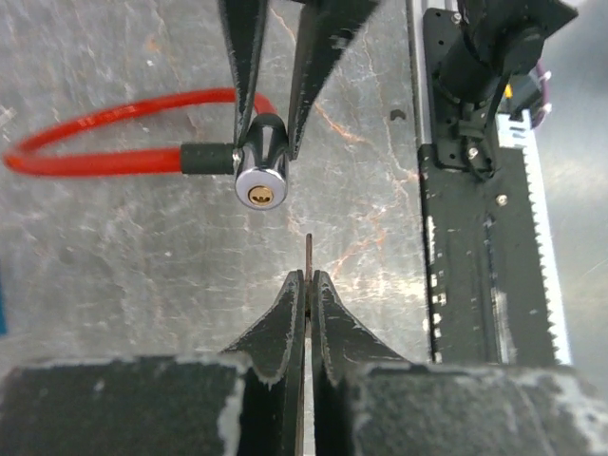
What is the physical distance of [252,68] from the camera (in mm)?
177

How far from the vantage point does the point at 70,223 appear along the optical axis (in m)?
0.34

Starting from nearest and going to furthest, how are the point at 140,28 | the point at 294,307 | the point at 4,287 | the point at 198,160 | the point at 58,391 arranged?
the point at 58,391
the point at 294,307
the point at 198,160
the point at 4,287
the point at 140,28

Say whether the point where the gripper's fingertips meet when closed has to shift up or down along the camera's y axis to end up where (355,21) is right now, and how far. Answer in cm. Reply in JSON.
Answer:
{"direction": "up", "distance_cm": 9.8}

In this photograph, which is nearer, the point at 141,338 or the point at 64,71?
the point at 141,338

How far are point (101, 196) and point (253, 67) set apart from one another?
0.749 ft

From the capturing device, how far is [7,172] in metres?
0.34

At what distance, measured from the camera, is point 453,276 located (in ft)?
1.22

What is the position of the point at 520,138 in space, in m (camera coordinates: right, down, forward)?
(0.231, -0.096, 0.430)

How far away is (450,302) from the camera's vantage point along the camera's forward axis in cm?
36.3

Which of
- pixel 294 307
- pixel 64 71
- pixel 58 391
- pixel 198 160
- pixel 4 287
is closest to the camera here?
pixel 58 391

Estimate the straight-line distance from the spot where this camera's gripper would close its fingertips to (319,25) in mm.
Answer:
98

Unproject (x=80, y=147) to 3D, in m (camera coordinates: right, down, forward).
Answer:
(-0.192, -0.069, 0.357)

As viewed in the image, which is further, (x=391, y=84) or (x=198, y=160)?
(x=391, y=84)

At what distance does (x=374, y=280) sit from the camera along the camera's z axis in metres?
0.36

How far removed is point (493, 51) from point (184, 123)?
273mm

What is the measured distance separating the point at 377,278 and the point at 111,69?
12.27 inches

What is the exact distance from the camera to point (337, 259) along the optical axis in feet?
1.18

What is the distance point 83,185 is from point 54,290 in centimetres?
8.8

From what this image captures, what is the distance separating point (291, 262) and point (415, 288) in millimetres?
113

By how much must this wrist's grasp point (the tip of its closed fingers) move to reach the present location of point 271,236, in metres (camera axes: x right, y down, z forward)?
(-0.030, -0.012, 0.209)

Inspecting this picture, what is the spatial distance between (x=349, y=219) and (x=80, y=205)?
22.8 cm

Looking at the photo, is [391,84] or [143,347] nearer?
[143,347]

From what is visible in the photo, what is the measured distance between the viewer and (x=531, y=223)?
15.67 inches

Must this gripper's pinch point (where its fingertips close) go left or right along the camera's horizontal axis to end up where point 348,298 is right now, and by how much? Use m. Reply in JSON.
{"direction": "right", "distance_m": 0.036}

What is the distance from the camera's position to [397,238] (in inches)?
14.76

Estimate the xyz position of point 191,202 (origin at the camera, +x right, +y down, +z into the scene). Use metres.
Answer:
(-0.097, -0.022, 0.357)
